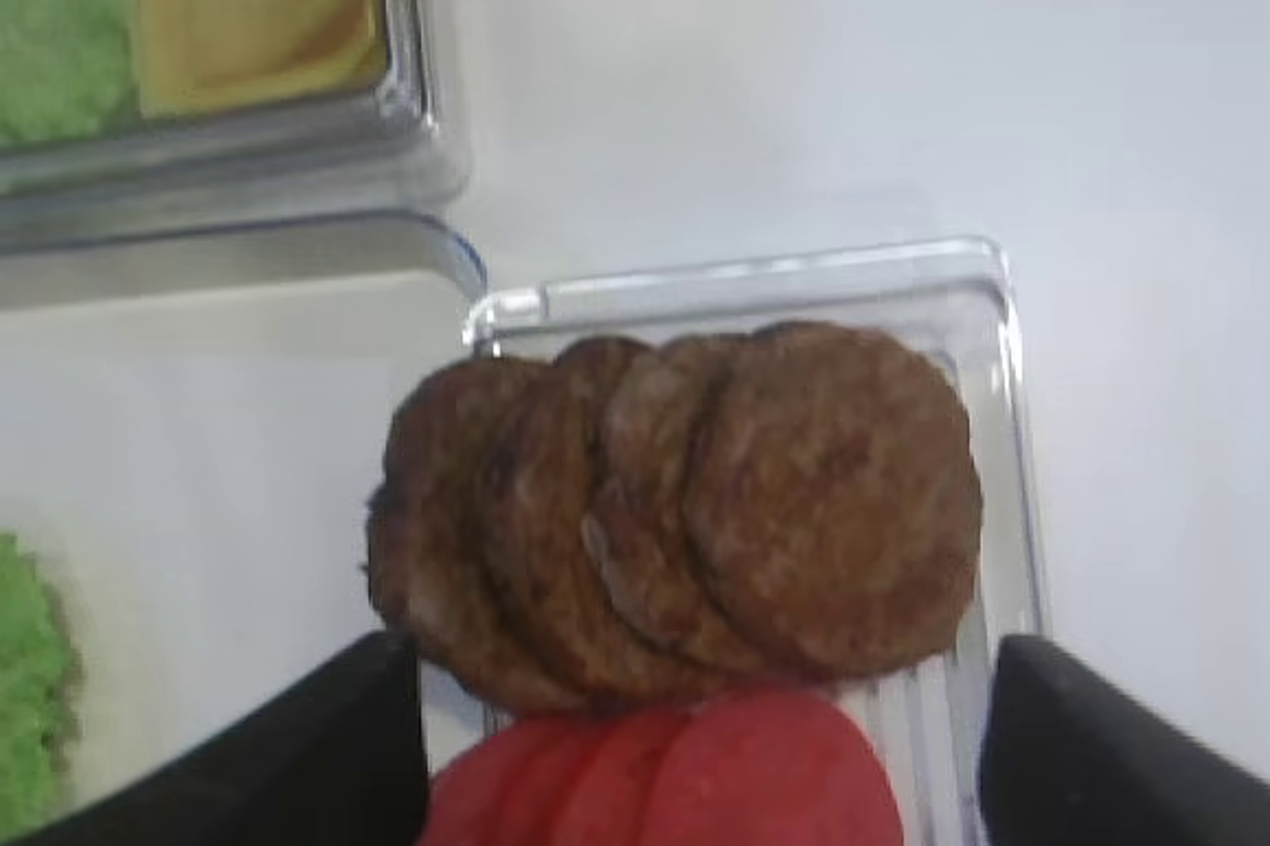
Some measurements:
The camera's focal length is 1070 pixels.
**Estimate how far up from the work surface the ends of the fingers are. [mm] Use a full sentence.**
The tool tip's height over the work surface is 177mm.

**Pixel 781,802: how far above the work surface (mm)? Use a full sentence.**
Pixel 781,802 is 29mm above the work surface.

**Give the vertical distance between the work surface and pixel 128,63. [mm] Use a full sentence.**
Relative to the work surface, the height of pixel 128,63 is 28mm.

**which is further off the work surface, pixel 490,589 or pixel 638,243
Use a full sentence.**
Of pixel 490,589 and pixel 638,243, pixel 490,589 is higher.

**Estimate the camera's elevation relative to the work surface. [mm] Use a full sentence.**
The lens's height over the work surface is 301mm.

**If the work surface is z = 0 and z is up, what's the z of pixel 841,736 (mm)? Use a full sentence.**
Relative to the work surface, the height of pixel 841,736 is 16mm.

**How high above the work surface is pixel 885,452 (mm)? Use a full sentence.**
Measured up from the work surface, pixel 885,452 is at 34mm.

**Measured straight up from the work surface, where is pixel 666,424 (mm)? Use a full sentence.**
Measured up from the work surface, pixel 666,424 is at 62mm.

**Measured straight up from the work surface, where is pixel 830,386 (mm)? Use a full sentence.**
Pixel 830,386 is 46mm above the work surface.

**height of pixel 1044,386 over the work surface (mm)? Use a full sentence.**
Relative to the work surface, the height of pixel 1044,386 is 0mm.

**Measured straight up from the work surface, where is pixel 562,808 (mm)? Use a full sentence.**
Pixel 562,808 is 61mm above the work surface.

